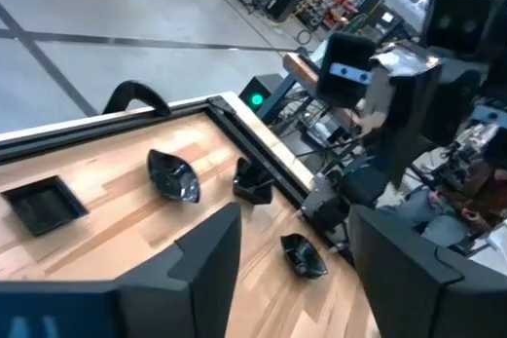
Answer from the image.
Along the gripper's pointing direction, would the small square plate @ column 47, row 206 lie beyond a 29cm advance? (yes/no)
No.

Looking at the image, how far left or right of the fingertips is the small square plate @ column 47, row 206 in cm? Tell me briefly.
Looks like 26.6cm to the left.

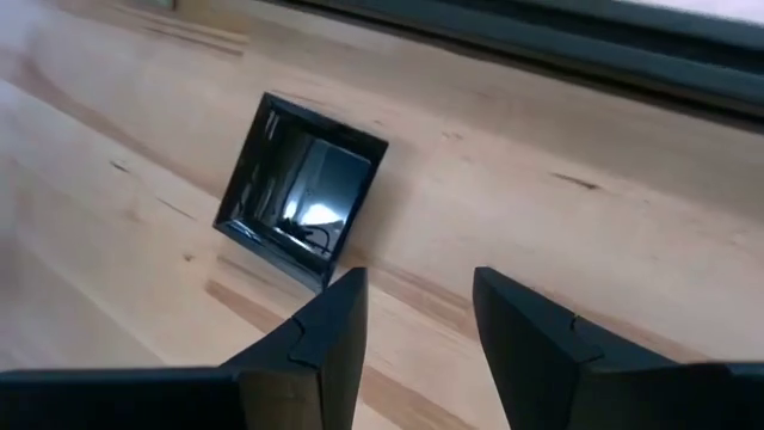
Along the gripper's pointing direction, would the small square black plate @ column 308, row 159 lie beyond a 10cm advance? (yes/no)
No.

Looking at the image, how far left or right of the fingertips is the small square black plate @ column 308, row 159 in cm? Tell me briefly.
Looks like 4.4cm to the left.

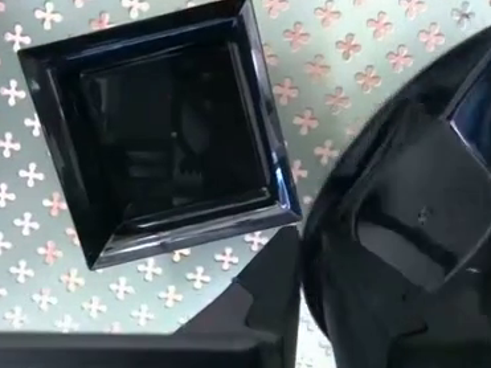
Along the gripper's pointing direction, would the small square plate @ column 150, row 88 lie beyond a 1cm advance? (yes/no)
Yes.

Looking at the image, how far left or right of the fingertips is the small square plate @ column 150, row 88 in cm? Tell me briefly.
Looks like 4.7cm to the left.

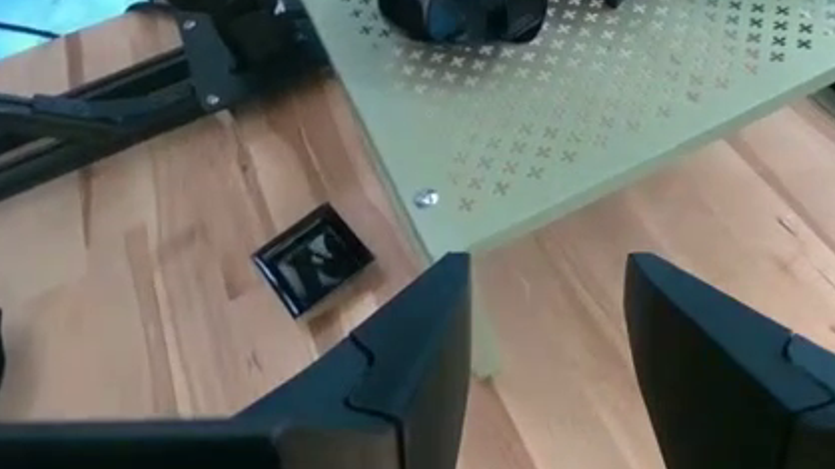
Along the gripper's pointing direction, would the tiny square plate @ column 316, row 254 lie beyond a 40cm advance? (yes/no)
No.

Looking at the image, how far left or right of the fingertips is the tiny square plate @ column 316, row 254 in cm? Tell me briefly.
Looks like 13.0cm to the left.

